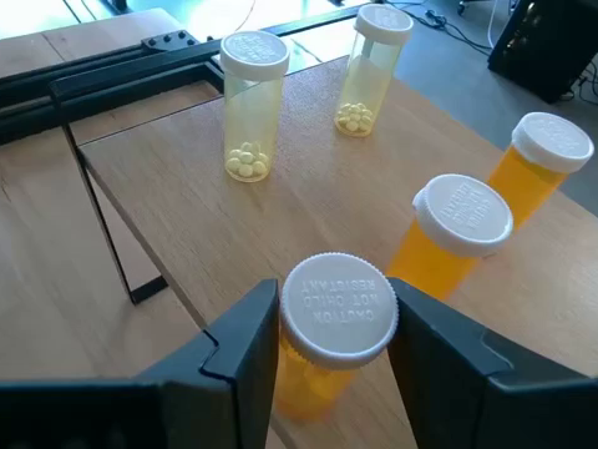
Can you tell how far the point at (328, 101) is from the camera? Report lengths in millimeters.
241 mm
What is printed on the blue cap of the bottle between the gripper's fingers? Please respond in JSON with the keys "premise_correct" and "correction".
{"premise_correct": false, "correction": "The cap of the bottle between the gripper's fingers is white, not blue; its raised lettering includes the words CAUTION and NOT CHILD RESISTANT."}
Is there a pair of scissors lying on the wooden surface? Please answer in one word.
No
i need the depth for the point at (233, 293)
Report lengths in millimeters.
154 mm
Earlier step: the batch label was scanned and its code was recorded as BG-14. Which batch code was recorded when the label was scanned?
The recorded batch code was BG-14.
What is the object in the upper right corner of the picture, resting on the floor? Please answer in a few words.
A black, box-like object
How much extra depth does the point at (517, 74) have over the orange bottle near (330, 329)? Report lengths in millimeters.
2231 mm
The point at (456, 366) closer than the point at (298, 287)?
yes
